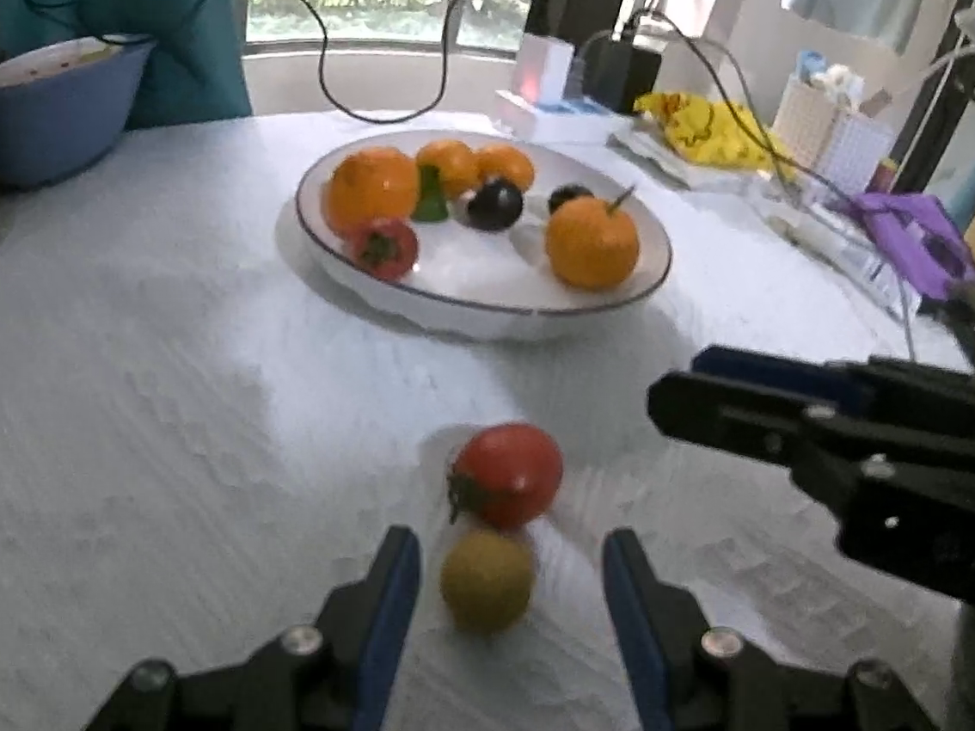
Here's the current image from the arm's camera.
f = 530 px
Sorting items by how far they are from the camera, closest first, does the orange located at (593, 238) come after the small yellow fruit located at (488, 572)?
yes

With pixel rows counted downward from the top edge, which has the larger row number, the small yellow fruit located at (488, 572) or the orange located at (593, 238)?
the small yellow fruit

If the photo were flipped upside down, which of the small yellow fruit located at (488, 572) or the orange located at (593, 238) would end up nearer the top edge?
the small yellow fruit

